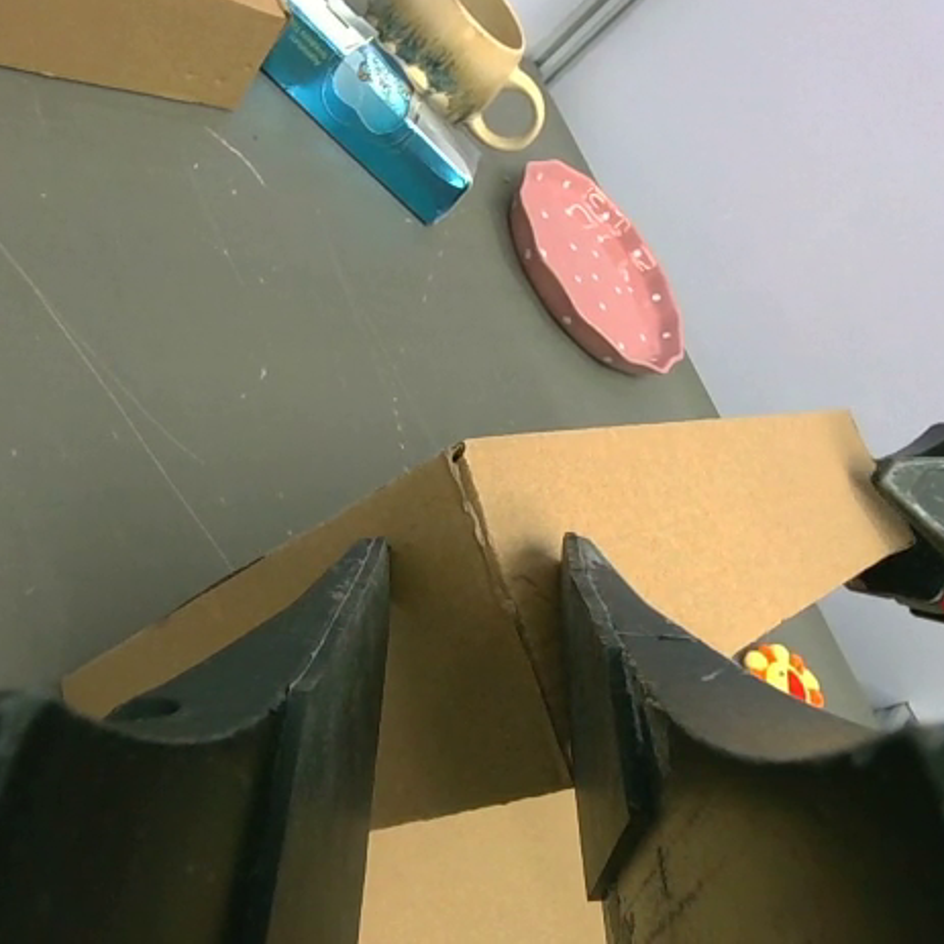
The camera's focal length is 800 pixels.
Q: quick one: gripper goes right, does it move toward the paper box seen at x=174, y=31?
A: No
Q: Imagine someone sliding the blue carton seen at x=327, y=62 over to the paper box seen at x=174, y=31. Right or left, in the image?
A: left
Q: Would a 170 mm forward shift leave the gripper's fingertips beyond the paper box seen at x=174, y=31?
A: No
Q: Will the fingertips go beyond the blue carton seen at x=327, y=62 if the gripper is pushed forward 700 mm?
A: Yes
